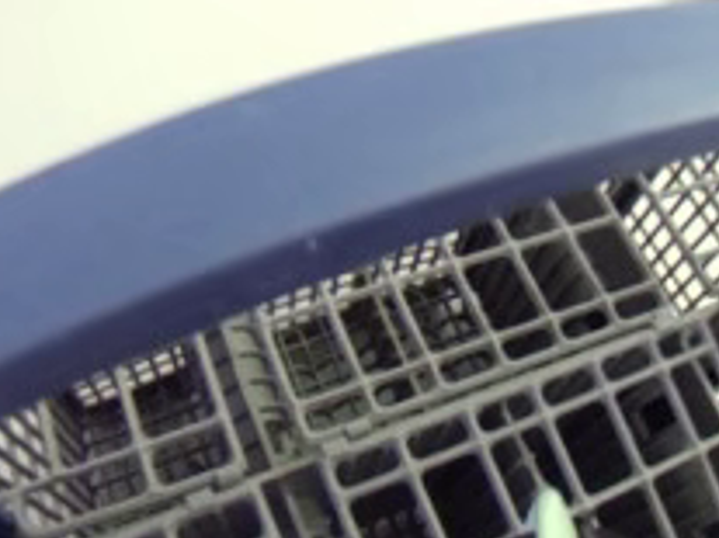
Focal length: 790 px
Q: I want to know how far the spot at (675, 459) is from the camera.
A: 15.4 cm
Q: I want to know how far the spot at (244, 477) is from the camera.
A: 14.0 cm
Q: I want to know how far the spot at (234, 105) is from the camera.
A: 6.7 cm
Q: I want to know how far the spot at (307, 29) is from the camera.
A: 36.6 cm
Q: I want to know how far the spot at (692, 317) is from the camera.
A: 16.5 cm
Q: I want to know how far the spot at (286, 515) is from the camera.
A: 14.0 cm
